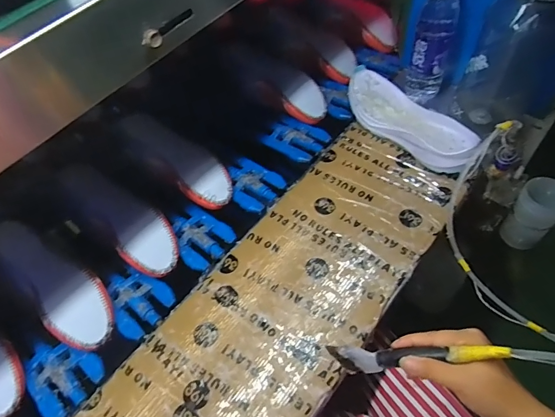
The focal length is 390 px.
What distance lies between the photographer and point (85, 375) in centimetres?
57.1

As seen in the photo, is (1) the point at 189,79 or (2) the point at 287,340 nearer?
(2) the point at 287,340

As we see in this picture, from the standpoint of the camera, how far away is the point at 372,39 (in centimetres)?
93.8

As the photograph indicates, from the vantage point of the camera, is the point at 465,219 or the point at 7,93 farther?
the point at 465,219

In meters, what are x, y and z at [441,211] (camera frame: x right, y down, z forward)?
(0.256, 0.004, 0.619)

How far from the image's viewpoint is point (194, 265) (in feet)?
2.12

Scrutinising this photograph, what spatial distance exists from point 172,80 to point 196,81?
6.1 centimetres

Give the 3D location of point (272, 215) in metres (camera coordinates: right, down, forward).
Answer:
(-0.008, 0.011, 0.643)

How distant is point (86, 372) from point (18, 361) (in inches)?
3.80

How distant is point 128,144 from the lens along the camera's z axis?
2.309ft

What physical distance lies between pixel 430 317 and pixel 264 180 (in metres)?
0.75

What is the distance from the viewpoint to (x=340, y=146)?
0.71 metres

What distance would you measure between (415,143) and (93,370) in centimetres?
62.2

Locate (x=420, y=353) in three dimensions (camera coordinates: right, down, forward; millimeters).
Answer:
(138, 139, 383)

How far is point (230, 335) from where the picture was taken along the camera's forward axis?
0.54 meters

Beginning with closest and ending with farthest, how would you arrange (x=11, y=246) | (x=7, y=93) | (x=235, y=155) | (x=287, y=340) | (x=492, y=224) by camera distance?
(x=287, y=340)
(x=11, y=246)
(x=7, y=93)
(x=492, y=224)
(x=235, y=155)

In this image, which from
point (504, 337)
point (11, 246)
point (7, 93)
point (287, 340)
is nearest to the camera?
point (287, 340)

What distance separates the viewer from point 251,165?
766 millimetres

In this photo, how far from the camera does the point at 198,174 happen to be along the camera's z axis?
69.7 cm

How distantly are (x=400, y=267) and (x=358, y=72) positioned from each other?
0.40m

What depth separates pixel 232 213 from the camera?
96.3 cm

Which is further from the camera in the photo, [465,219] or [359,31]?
[359,31]

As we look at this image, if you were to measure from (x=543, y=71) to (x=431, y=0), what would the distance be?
0.25 meters
